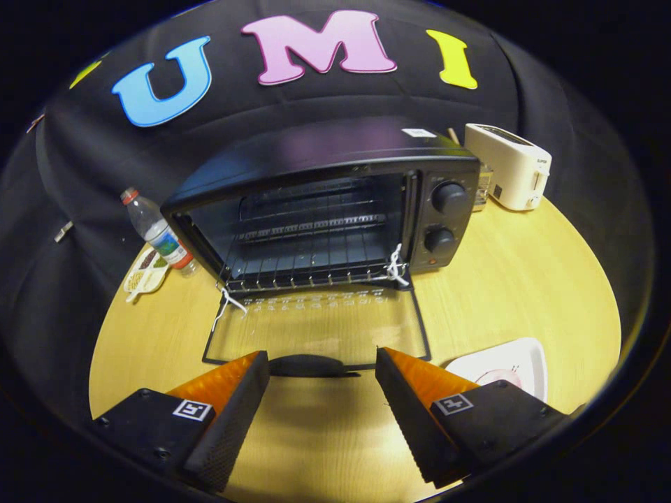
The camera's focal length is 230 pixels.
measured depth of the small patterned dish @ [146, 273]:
35 cm
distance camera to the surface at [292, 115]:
48 cm
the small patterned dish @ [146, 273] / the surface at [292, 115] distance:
57 cm
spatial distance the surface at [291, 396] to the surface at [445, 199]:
28 cm
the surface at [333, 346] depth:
25 cm
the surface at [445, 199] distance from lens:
17 cm
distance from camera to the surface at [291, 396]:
20 cm
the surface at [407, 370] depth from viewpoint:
11 cm
